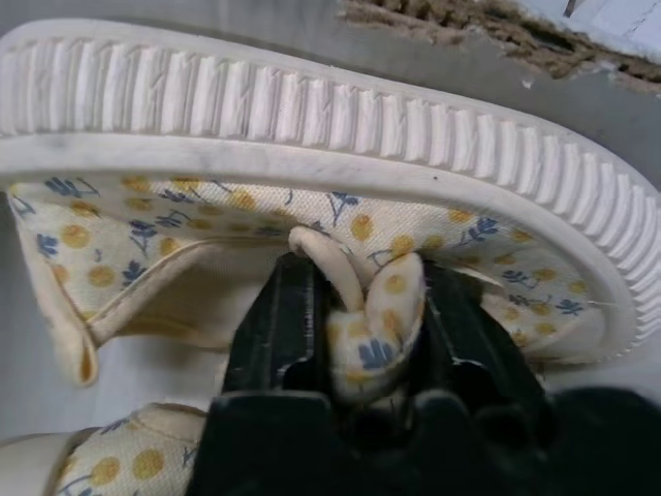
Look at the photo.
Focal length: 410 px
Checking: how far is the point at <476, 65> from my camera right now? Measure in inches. 2.8 inches
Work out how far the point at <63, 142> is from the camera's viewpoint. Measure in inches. 2.6 inches
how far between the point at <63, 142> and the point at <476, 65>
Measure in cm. 7.1 centimeters
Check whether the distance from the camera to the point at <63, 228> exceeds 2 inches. yes
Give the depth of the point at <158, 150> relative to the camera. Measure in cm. 6.4 centimeters
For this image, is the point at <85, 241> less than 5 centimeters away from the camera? no
